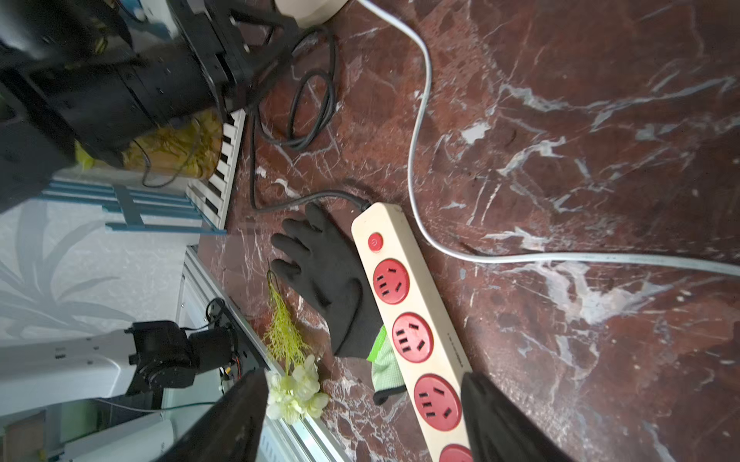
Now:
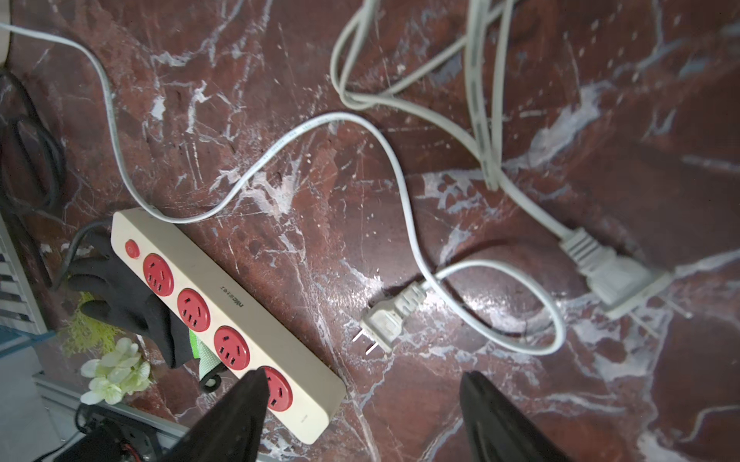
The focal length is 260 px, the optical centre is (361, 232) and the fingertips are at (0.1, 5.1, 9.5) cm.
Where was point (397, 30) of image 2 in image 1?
out of view
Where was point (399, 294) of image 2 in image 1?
out of view
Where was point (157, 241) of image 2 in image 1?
[406, 252]
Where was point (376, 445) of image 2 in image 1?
out of view
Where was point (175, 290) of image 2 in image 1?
[402, 305]
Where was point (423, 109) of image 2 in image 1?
out of view
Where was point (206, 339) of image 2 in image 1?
[406, 370]
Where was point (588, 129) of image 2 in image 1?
out of view
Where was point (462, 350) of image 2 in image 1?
out of view
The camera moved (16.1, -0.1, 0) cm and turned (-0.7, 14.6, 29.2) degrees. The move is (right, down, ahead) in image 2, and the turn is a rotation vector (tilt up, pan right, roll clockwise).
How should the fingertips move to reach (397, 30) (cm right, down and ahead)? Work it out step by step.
In image 1: out of view, so can't triangulate
Estimated depth ≈ 13.8 cm
Right of the camera ≈ 1.9 cm
Down from the camera ≈ -10.0 cm
From the fingertips = (right, down, depth) − fingertips = (1.9, -10.0, 13.8) − (0.1, 5.1, 9.5) = (1.8, -15.1, 4.3) cm
Between the fingers? no
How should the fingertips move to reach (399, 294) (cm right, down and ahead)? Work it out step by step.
In image 1: out of view, so can't triangulate
Estimated depth ≈ 17.0 cm
Right of the camera ≈ 2.5 cm
Down from the camera ≈ 3.8 cm
From the fingertips = (right, down, depth) − fingertips = (2.5, 3.8, 17.0) − (0.1, 5.1, 9.5) = (2.4, -1.3, 7.5) cm
Between the fingers? no
